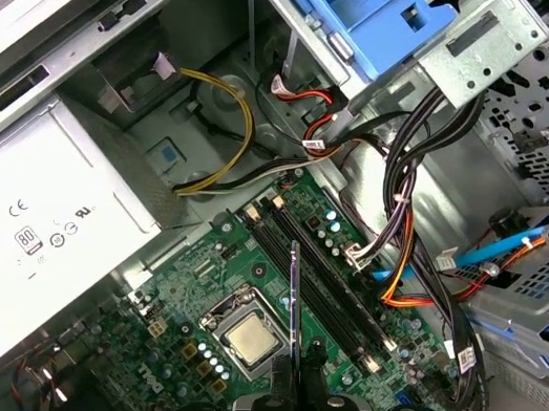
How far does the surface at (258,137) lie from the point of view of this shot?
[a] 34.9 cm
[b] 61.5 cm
[a] 34.9 cm
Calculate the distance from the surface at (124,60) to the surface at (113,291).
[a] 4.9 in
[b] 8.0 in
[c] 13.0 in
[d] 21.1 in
[b] 8.0 in
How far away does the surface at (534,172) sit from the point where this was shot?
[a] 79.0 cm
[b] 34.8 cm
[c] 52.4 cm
[b] 34.8 cm
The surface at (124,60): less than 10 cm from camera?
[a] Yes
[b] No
[b] No
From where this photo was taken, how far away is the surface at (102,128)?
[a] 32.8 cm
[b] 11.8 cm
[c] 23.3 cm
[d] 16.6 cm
[c] 23.3 cm
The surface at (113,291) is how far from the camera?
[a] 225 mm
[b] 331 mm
[b] 331 mm
